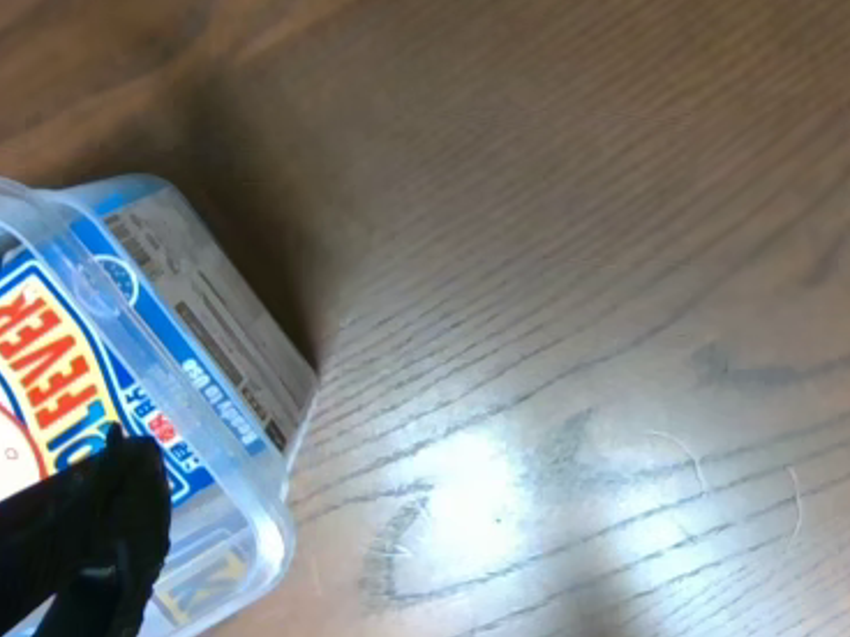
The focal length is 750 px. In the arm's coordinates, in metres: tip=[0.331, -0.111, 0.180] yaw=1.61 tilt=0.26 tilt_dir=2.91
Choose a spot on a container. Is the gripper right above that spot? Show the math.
Container: pixel (31, 315)
Going straight down, the gripper lands at: (503, 228)
Offset right in the picture ≈ -0.146 m
Offset up in the picture ≈ -0.016 m
Picture right, in the arm's axes = (cos(yaw), sin(yaw)) = (cos(1.61), sin(1.61)) = (-0.039, 0.999)
Picture up, in the arm's axes = (-sin(yaw), cos(yaw)) = (-0.999, -0.039)
Move = offset right * picture right + offset up * picture up = -0.146 * (-0.039, 0.999) + (-0.016) * (-0.999, -0.039) = (0.022, -0.145) m
New position = tip + move = (0.331, -0.111) + (0.022, -0.145) = (0.353, -0.256) m
Distance to move = sqrt(0.022^2 + (-0.145)^2) = 0.147 m
Lined up (within 0.02 m)? 0.147 >= 0.02, so no
